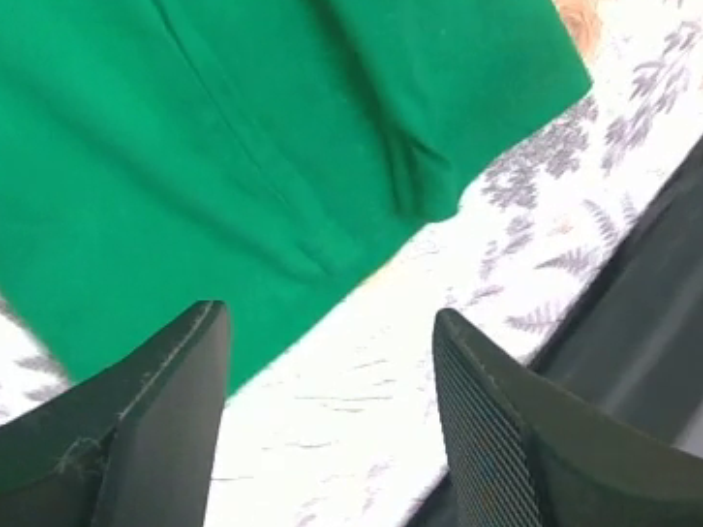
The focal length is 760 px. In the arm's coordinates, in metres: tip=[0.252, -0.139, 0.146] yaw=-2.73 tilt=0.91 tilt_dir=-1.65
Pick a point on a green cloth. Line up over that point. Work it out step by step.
Green cloth: at (188, 28)
Going straight down, the gripper lands at: (133, 246)
Gap right in the picture: about 0.019 m
Gap up in the picture: about 0.073 m
Picture right, in the arm's axes = (cos(yaw), sin(yaw)) = (cos(-2.73), sin(-2.73)) = (-0.916, -0.400)
Picture up, in the arm's axes = (-sin(yaw), cos(yaw)) = (0.400, -0.916)
Move = gap right * picture right + gap up * picture up = 0.019 * (-0.916, -0.400) + 0.073 * (0.400, -0.916) = (0.012, -0.074) m
Target = tip + move = (0.252, -0.139) + (0.012, -0.074) = (0.264, -0.213) m
Length of the move = sqrt(0.012^2 + (-0.074)^2) = 0.075 m
Lined up to begin with (within 0.02 m)? 0.075 >= 0.02, so no
